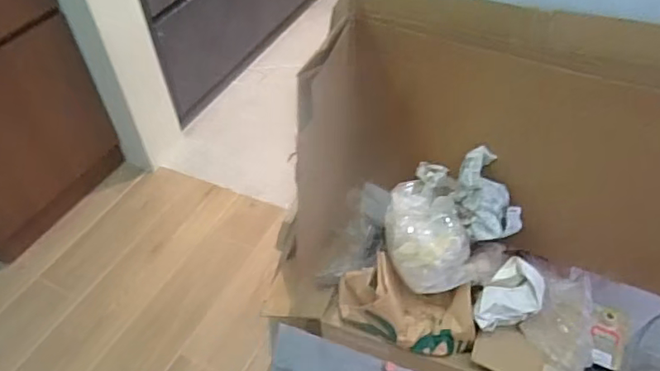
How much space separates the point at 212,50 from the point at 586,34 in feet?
5.546

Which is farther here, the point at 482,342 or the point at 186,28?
the point at 186,28

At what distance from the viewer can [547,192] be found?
4.088 ft

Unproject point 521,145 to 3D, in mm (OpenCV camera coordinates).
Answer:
(440, -92, 1242)

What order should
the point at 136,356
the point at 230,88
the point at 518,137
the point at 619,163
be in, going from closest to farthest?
1. the point at 619,163
2. the point at 518,137
3. the point at 136,356
4. the point at 230,88

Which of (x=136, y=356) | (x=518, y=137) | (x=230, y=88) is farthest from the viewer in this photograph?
(x=230, y=88)

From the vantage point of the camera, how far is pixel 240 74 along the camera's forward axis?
254.0 cm

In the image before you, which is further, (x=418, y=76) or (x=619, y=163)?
(x=418, y=76)

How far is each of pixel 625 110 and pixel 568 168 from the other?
7.20 inches

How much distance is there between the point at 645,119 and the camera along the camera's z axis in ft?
3.400

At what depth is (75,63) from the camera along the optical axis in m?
1.877

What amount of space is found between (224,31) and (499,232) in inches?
67.99

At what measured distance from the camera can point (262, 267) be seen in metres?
1.760

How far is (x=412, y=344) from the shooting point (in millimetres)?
1166

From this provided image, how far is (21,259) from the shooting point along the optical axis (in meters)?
1.855

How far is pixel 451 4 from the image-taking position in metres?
1.133

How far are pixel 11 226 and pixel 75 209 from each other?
0.216 m

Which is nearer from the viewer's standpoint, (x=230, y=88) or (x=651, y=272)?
(x=651, y=272)

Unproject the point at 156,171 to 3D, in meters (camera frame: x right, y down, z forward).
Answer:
(-0.682, -0.057, 2.125)

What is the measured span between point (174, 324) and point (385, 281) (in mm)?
843

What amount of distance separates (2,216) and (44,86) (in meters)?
0.462

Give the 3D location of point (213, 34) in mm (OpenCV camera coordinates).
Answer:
(-504, -654, 2340)

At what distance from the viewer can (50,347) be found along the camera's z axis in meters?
1.631
